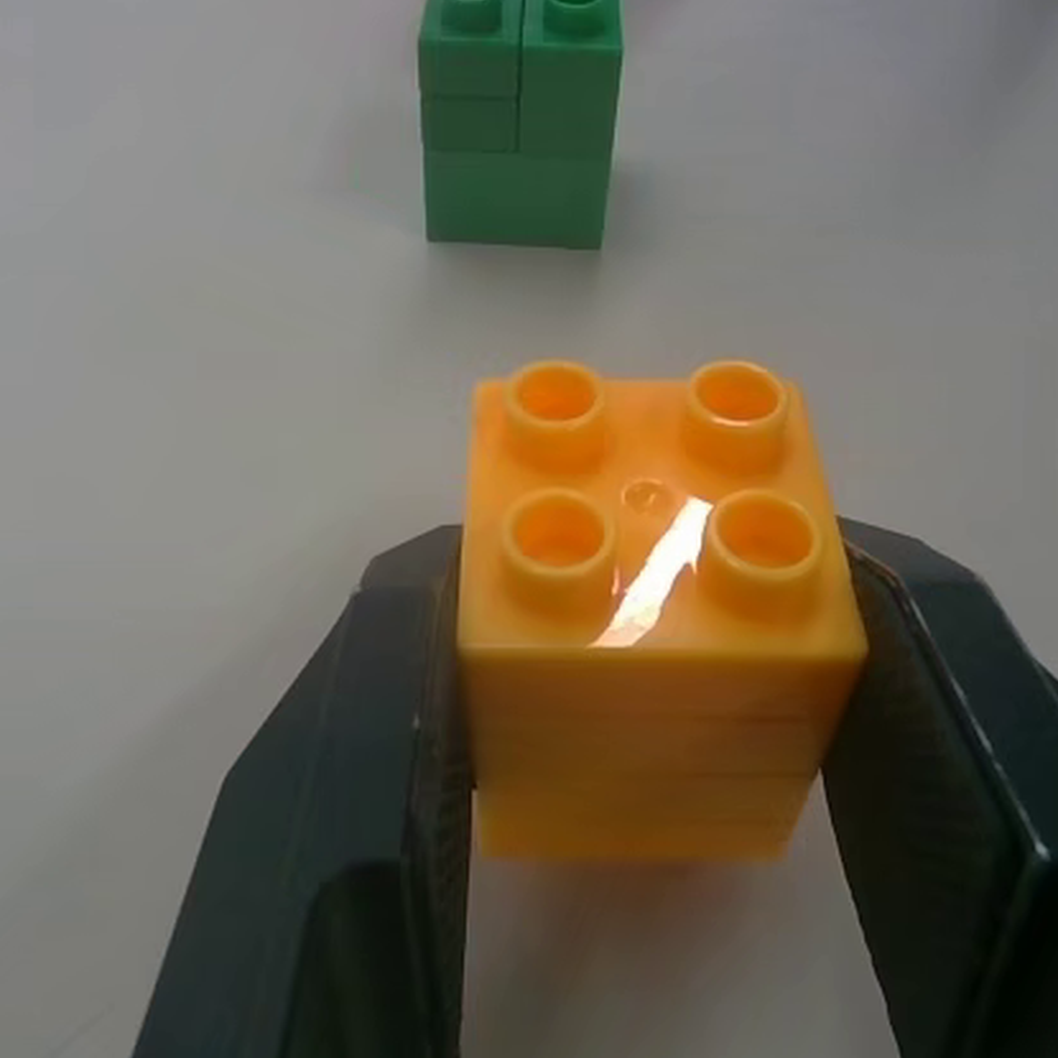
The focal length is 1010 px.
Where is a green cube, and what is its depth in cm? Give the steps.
Location: (569, 3)
Edges: (524, 45), (620, 49)
Span in the image = sqrt((620 - 524)^2 + (49 - 45)^2) = 96 px
True span: about 1.5 cm
Distance = focal length * true span / span in the image = 1010 * 1.5 / 96 = 15.8 cm
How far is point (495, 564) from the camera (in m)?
0.080
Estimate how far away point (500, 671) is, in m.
0.076
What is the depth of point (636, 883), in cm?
9.8
